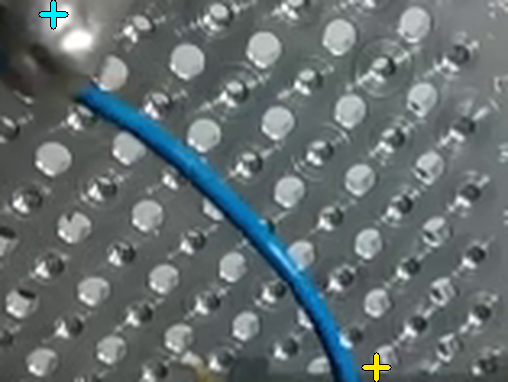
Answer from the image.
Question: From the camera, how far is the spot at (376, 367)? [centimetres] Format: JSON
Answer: {"estimate_cm": 29.6}

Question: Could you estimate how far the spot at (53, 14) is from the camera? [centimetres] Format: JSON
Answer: {"estimate_cm": 10.0}

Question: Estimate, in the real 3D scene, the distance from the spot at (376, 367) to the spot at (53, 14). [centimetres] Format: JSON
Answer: {"estimate_cm": 21.6}

